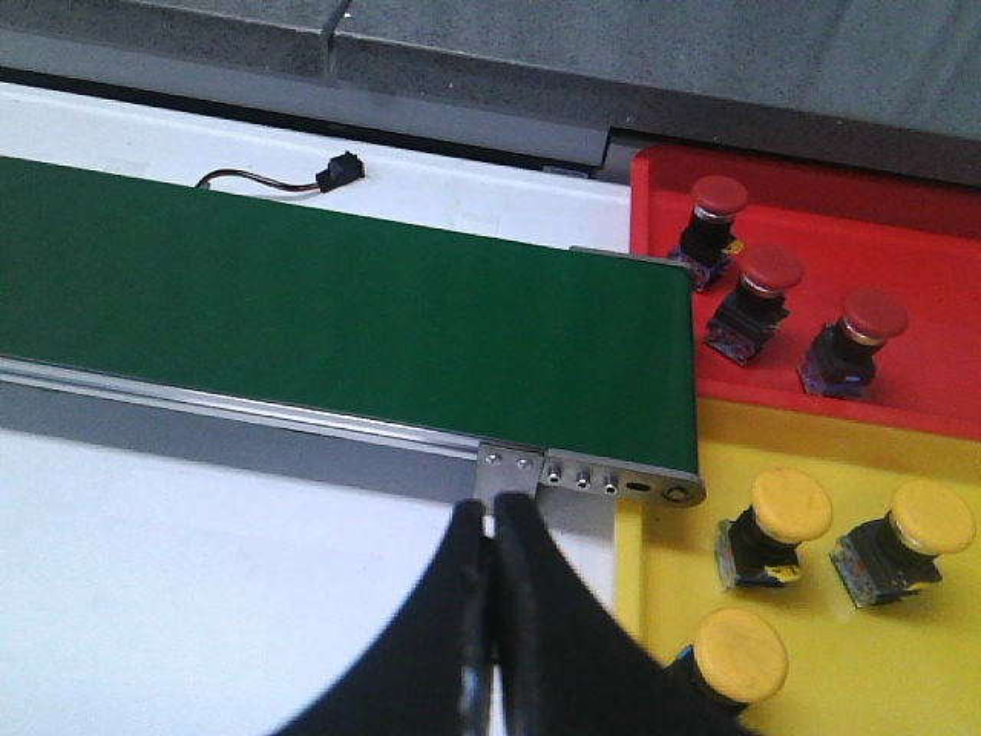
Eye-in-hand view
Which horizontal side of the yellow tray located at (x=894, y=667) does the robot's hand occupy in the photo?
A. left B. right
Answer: A
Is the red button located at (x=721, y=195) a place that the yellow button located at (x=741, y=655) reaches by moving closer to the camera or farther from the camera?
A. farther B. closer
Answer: A
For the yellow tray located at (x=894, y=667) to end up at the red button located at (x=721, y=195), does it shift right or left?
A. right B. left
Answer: B
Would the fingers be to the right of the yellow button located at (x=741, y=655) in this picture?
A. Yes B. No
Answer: B
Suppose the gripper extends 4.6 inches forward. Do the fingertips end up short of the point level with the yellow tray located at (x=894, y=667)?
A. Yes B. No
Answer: A
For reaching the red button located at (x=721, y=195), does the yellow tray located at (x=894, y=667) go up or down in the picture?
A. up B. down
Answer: A
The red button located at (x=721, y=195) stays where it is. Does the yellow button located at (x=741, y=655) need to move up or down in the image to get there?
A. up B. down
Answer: A
